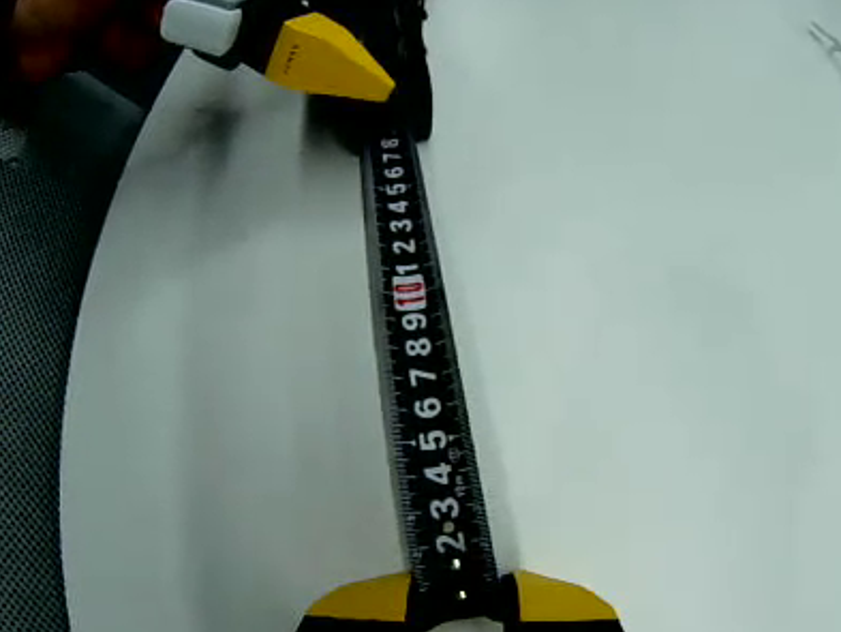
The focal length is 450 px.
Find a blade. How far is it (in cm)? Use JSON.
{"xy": [420, 382], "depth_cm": 12.2}
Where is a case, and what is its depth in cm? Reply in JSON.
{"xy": [386, 16], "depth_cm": 15.1}
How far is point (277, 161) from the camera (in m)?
0.194
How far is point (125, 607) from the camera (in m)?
0.119
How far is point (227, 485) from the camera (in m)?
0.137
